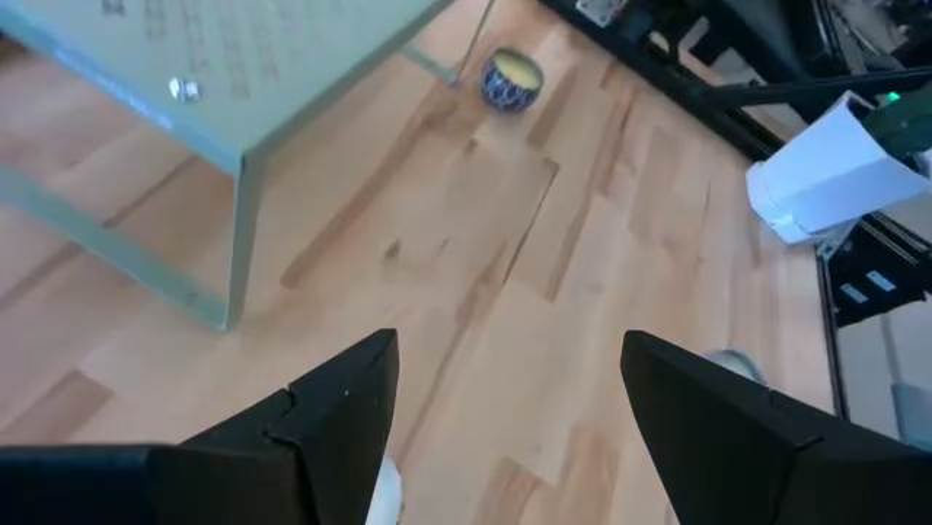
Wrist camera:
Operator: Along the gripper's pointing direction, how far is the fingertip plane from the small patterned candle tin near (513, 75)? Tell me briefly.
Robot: The small patterned candle tin is 39.4 centimeters ahead.
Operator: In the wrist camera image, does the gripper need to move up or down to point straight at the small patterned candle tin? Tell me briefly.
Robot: Camera frame says up.
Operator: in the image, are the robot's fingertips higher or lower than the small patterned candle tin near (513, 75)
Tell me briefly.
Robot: The robot's fingertips are lower in the image.
